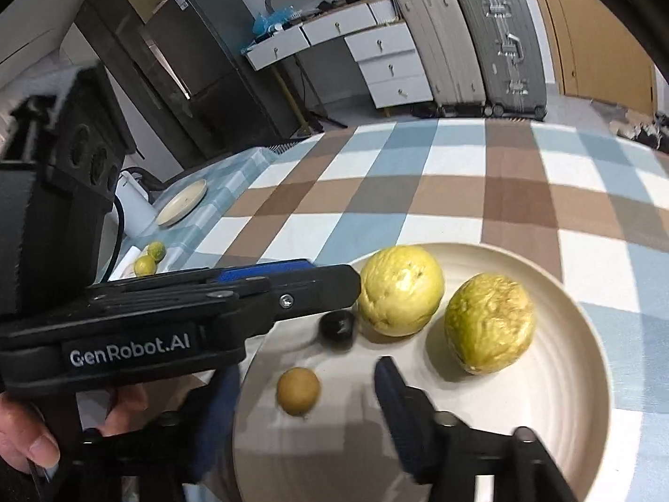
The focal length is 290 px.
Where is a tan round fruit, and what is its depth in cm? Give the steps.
Pixel: (299, 388)
Edge pixels: (276, 392), (320, 392)
Apparent size = 320 - 276 = 44 px
Physical size ≈ 2.5 cm
Depth = focal length * physical size / apparent size = 290 * 2.5 / 44 = 16.5 cm
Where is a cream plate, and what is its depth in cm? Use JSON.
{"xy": [187, 199], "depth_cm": 78.4}
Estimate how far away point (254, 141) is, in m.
1.98
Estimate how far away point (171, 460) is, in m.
0.06
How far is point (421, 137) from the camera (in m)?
0.31
